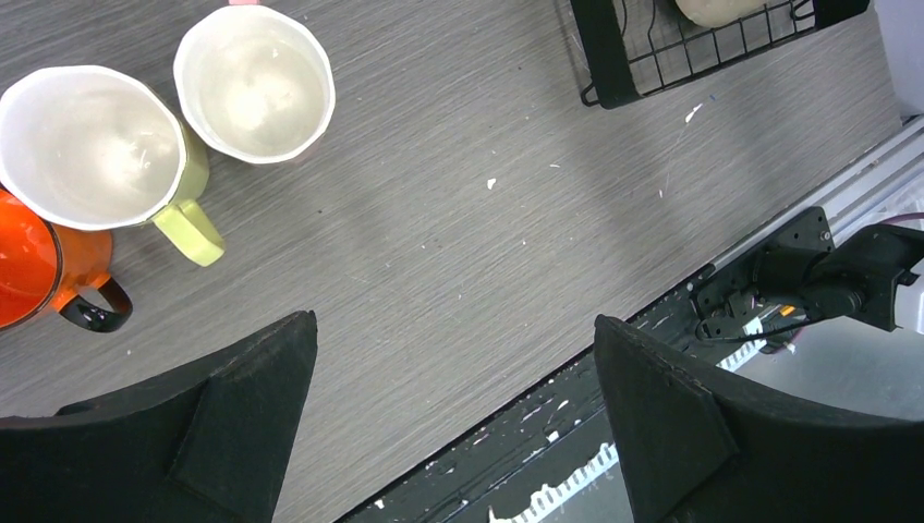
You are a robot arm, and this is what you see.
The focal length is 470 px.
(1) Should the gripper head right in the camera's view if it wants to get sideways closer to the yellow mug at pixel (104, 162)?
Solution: no
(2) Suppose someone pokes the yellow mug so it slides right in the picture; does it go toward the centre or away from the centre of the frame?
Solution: toward the centre
